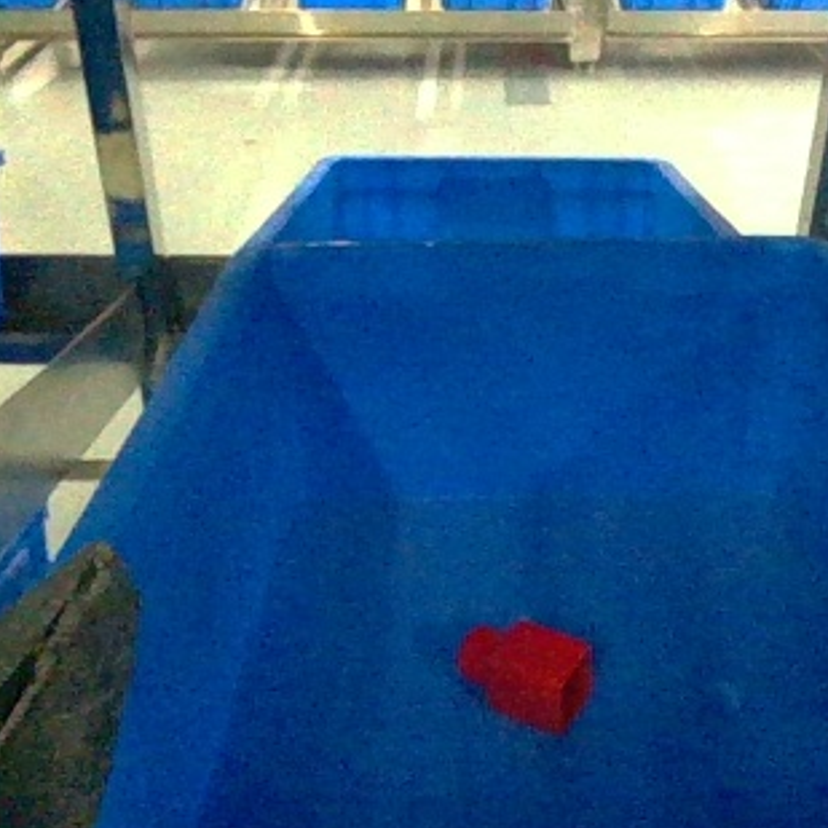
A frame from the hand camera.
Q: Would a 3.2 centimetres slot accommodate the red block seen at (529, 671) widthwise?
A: no
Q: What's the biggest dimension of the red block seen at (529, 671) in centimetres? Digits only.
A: 6.6
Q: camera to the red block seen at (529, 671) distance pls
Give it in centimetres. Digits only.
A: 49.9
